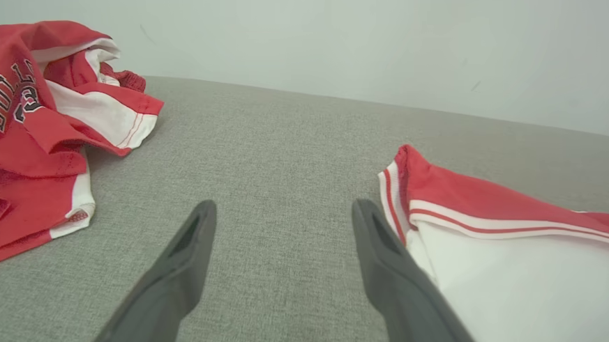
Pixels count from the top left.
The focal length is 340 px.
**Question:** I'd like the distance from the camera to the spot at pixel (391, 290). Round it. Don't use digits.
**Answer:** eight centimetres

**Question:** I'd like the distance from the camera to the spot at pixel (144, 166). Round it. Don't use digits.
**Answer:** twenty-six centimetres

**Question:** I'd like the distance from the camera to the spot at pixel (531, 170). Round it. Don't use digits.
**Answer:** thirty-three centimetres

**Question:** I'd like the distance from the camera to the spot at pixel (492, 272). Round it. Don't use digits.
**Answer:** twenty-one centimetres

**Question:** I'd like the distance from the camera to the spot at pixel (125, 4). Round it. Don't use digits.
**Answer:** fifty-six centimetres

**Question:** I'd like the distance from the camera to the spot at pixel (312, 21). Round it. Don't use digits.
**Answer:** fifty-seven centimetres

